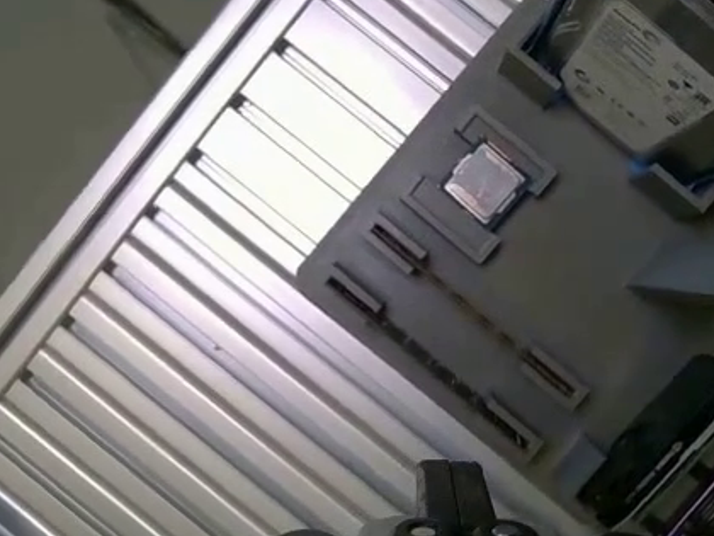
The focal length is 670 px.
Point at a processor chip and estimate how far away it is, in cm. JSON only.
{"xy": [483, 181], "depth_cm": 35.4}
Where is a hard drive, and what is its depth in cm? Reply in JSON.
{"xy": [672, 46], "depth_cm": 24.7}
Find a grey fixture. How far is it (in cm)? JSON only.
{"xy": [604, 285], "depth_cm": 36.4}
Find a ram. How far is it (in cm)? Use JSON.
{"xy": [468, 310], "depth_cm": 36.6}
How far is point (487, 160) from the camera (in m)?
0.353
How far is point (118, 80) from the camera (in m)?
1.161
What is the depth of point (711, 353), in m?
0.363
